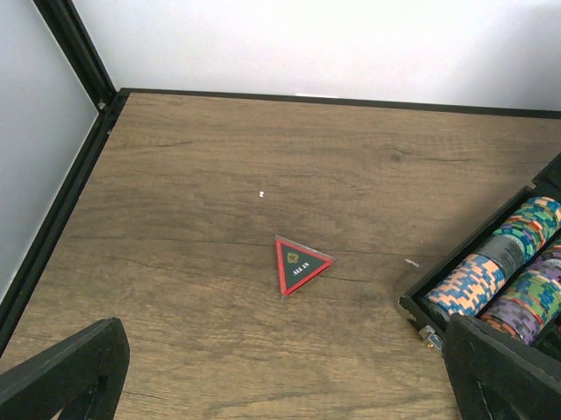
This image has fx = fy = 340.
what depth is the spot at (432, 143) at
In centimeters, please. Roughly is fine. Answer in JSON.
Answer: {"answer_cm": 45}
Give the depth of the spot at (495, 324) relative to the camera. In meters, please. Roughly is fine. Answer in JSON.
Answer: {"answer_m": 0.28}
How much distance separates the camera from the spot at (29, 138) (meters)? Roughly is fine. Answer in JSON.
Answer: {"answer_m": 0.41}
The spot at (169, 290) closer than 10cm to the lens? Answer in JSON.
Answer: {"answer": false}
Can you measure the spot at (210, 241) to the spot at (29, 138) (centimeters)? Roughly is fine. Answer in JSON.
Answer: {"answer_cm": 26}
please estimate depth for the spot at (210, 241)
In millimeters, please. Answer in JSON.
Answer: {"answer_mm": 372}
